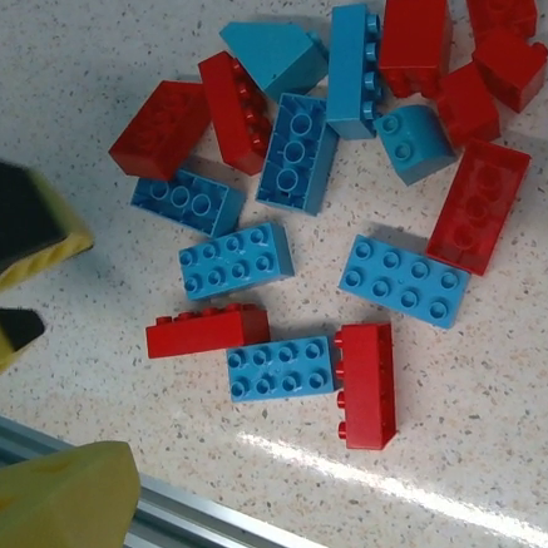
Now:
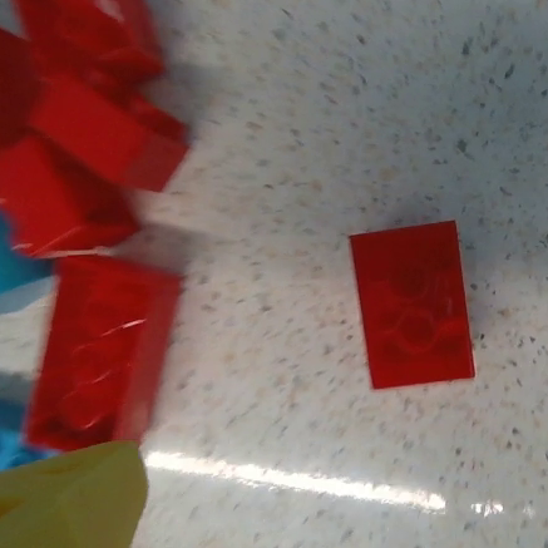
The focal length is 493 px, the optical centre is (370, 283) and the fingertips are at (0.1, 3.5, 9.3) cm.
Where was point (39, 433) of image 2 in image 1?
[434, 249]
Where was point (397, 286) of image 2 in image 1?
out of view
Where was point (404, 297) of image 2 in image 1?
out of view
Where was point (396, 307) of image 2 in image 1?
out of view
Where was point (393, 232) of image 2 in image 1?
out of view
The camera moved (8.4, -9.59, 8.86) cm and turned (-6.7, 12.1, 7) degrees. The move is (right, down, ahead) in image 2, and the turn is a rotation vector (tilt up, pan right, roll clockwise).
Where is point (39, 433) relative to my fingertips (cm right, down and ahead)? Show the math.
Same point in image 1: (434, 249)
Lens distortion: small
Without the rotation = (434, 249) rotated by (6.7, -12.1, -7) degrees = (322, 189)
Parallax in x = 322 − 39 = 283 px
Pixels from centre = 322 − 370 = -48 px
Depth = (focal length × move right − pixels from centre × move ahead) / parallax = (493 × 8.4 − (-48) × 8.86) / 283 = (4141.2 − (-425.28)) / 283 = 4566.48 / 283 = 16.1 cm
Right of the camera ≈ -11.0 cm
Down from the camera ≈ 5.0 cm
Offset = (right, down, depth) − fingertips = (-11.0, 5.0, 16.1) − (0.1, 3.5, 9.3) = (-11.1, 1.5, 6.8) cm
Would closing now pinch that exact spot? no
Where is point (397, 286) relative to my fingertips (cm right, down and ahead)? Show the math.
Same point in image 1: out of view, so can't triangulate
Depth ≈ 14.8 cm
Right of the camera = (x − centre x) × depth / focal length = (397 − 370) × 14.8 / 493 = 0.8 cm
Down from the camera = (y − centre y) × depth / focal length = (286 − 283) × 14.8 / 493 = 0.1 cm
Offset = (right, down, depth) − fingertips = (0.8, 0.1, 14.8) − (0.1, 3.5, 9.3) = (0.7, -3.4, 5.5) cm
Would closing now pinch that exact spot? no
